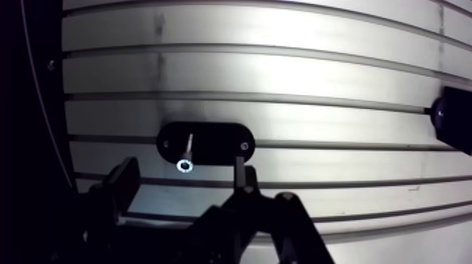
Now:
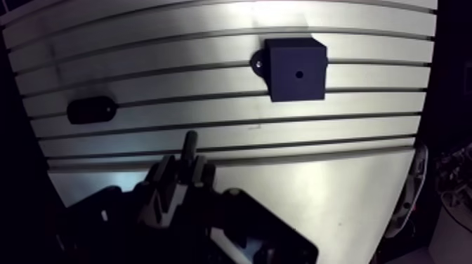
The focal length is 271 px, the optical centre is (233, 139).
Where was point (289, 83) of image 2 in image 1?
out of view
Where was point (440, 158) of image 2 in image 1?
hidden
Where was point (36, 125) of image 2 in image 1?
[82, 151]
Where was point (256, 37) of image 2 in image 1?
[439, 82]
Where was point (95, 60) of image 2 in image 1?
[241, 61]
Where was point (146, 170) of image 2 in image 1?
[273, 246]
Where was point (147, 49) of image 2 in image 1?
[330, 66]
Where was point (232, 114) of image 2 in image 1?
[400, 171]
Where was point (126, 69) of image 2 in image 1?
[292, 87]
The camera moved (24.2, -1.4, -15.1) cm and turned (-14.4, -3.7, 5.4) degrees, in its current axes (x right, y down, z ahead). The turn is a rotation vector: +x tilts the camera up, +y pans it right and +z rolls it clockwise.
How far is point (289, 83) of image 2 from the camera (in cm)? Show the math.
Match in image 1: out of view, so can't triangulate
Depth ~ 34.0 cm
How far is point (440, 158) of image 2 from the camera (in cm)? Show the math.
Match in image 1: hidden, so can't triangulate
Depth ~ 157.8 cm
